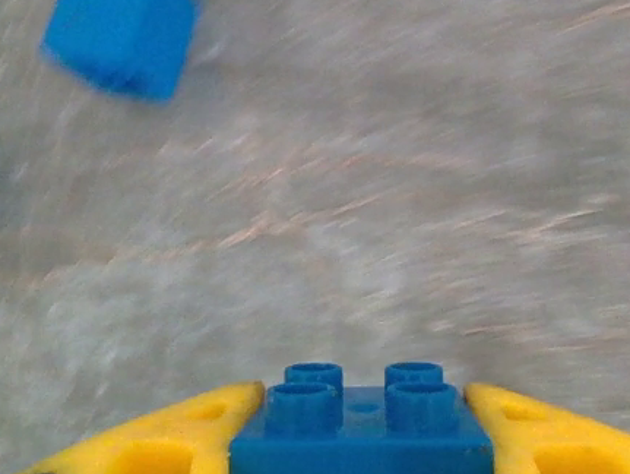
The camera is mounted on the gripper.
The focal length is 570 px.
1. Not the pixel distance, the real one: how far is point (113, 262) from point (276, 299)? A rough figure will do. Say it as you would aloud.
six centimetres
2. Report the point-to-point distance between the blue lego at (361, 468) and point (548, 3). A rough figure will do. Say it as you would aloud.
seventeen centimetres
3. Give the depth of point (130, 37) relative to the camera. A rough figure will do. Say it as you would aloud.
eighteen centimetres
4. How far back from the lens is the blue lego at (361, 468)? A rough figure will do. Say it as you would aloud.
seven centimetres
